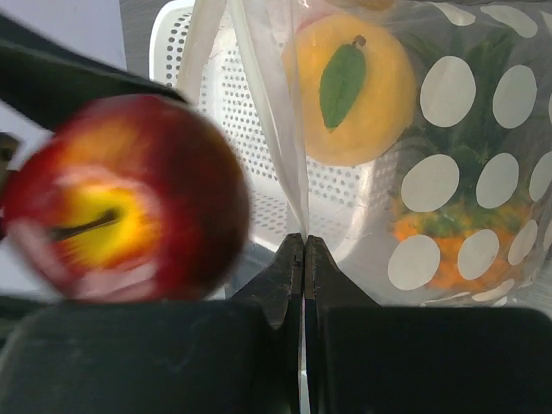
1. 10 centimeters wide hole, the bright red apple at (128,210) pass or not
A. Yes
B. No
A
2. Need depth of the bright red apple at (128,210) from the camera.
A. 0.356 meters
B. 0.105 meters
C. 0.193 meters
B
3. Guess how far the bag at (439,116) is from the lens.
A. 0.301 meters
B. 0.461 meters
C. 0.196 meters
C
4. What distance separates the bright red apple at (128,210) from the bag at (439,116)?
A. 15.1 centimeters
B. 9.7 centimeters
A
